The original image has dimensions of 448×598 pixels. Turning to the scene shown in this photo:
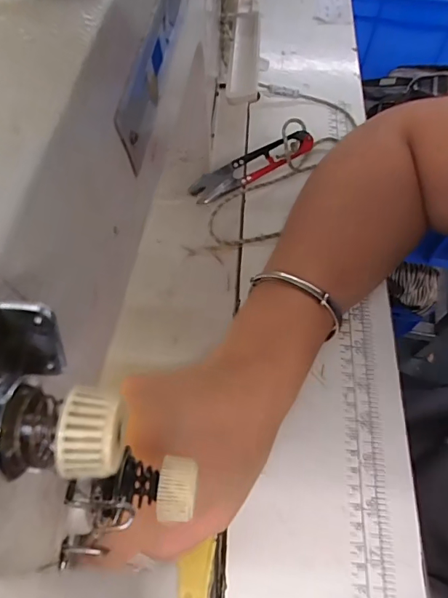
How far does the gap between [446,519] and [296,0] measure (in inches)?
21.82

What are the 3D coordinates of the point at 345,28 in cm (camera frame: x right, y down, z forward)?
(14.3, -31.7, 51.6)

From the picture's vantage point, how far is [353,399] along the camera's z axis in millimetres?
296

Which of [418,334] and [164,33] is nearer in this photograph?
[164,33]

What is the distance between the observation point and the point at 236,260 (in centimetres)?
34.4

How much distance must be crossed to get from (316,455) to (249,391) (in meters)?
0.077

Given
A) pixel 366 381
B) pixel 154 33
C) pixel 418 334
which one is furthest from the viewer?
pixel 418 334

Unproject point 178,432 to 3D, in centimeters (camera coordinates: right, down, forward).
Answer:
(-2.2, 6.4, 21.6)

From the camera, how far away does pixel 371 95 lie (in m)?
0.696

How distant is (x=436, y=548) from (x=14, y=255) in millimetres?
427

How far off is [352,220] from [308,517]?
18.0cm

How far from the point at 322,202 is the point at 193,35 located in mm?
125

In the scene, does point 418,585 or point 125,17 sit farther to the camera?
point 418,585

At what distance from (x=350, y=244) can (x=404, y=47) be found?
594 millimetres

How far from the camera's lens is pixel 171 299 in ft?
1.064

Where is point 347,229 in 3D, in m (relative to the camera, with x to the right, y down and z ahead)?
(0.076, -0.043, 0.274)

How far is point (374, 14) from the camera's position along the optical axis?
2.148 ft

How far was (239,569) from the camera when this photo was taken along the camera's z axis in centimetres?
25.1

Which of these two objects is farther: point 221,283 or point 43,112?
point 221,283

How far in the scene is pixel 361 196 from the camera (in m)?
0.284

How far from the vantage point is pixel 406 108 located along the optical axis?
314 millimetres

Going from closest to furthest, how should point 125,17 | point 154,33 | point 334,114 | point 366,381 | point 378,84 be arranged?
point 125,17
point 154,33
point 366,381
point 334,114
point 378,84

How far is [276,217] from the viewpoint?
0.365 metres
